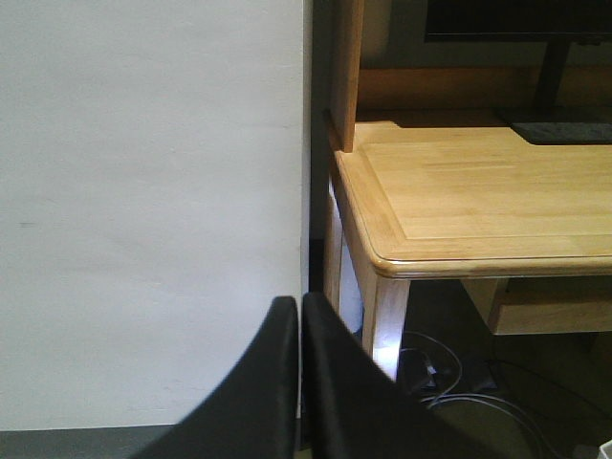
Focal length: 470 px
Prompt: Quick one: the spot at column 50, row 319 or the spot at column 334, row 436, which is farther out from the camera?
A: the spot at column 50, row 319
B: the spot at column 334, row 436
Response: A: the spot at column 50, row 319

Prompt: how far away is the spot at column 188, row 300 from the camera in this shot
A: 859 mm
B: 1259 mm
Response: A: 859 mm

Prompt: Could you estimate how far the spot at column 38, row 129 is from the camera?
A: 696 mm
B: 345 mm
Response: A: 696 mm

Prompt: How far off is the spot at column 167, row 65 from whoever took this picture?
A: 1443 mm
B: 662 mm
Response: B: 662 mm

Prompt: What distance separates the spot at column 50, row 319 from the spot at column 122, row 186?
A: 144 mm
B: 676 mm
C: 312 mm
D: 67 mm
Response: C: 312 mm

